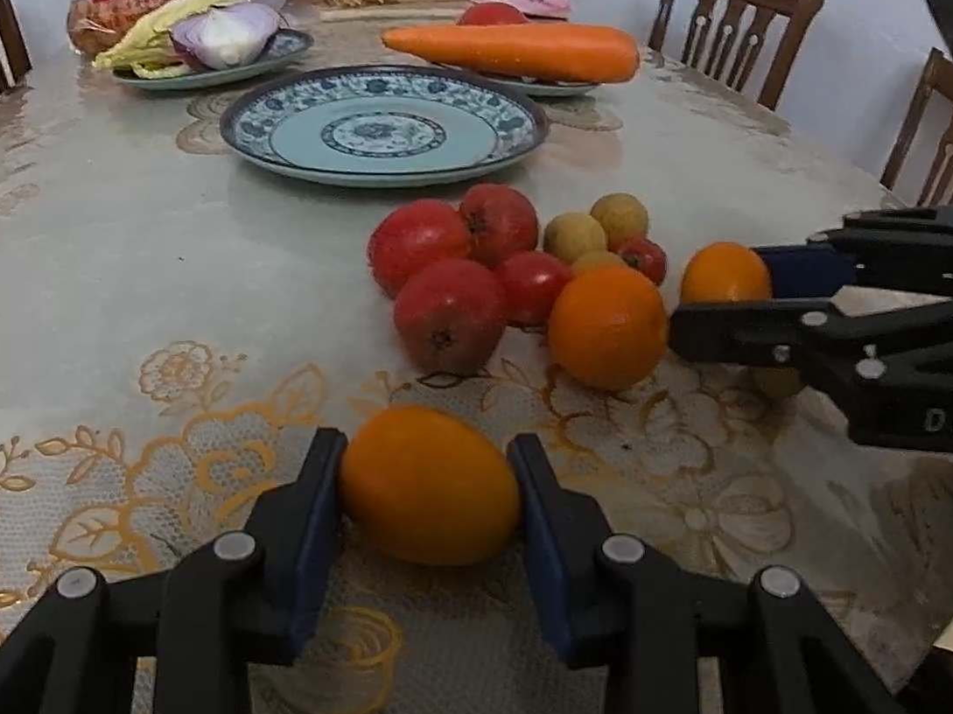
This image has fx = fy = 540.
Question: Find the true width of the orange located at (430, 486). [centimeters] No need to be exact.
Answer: 3 centimeters

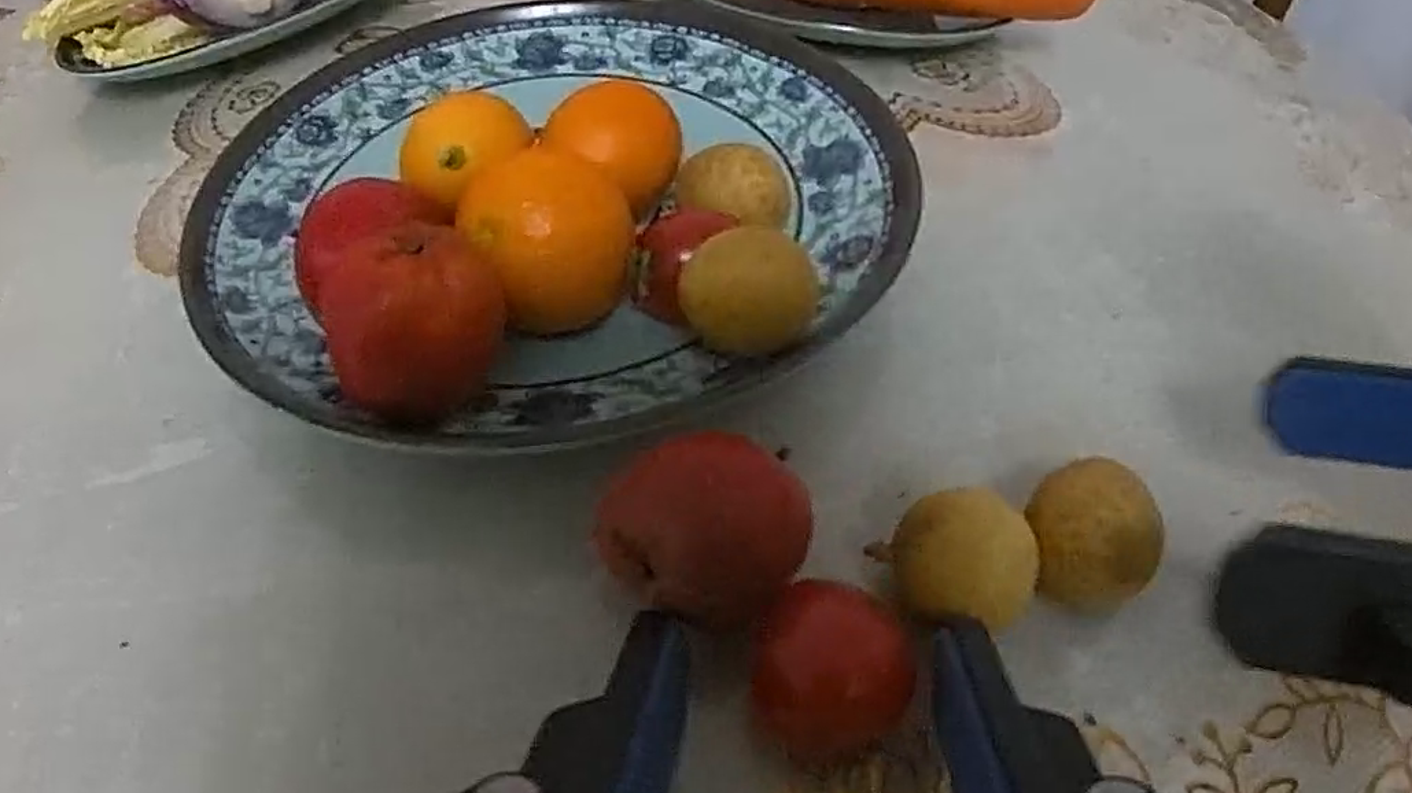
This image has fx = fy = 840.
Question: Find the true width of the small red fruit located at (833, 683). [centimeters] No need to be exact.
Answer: 2 centimeters

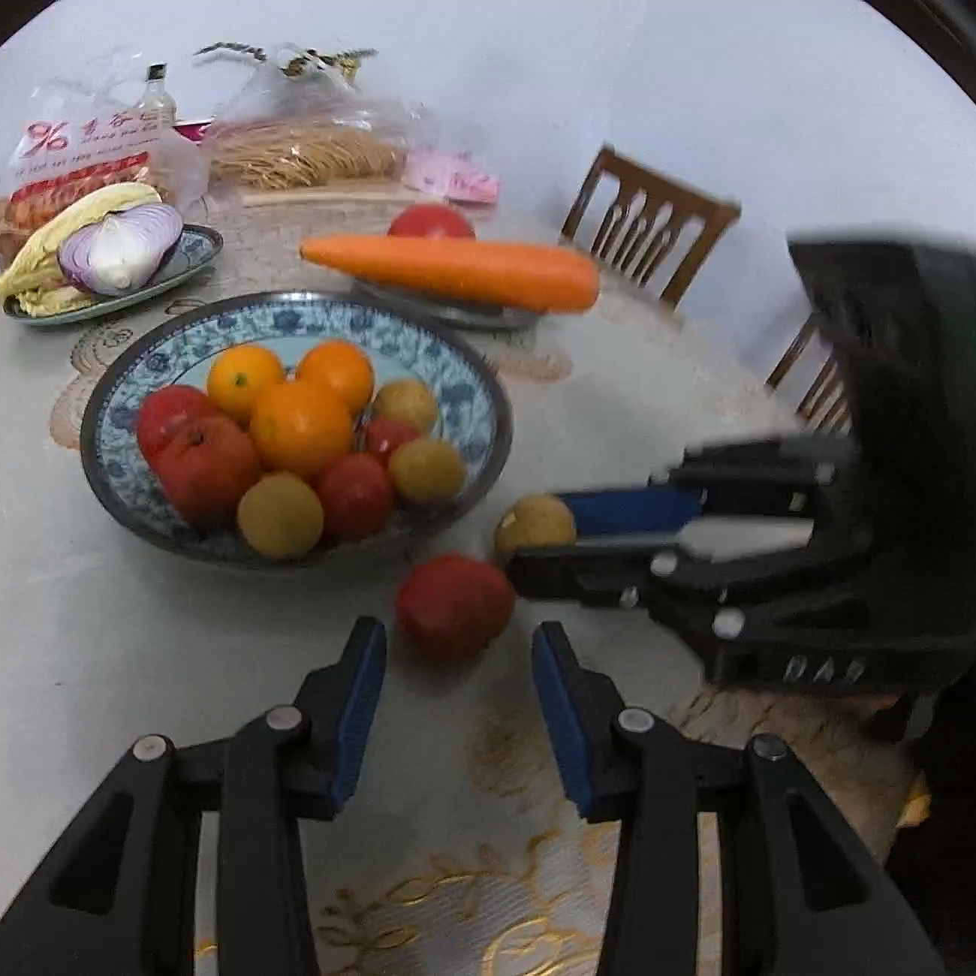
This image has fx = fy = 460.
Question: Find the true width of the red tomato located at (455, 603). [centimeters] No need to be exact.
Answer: 3 centimeters

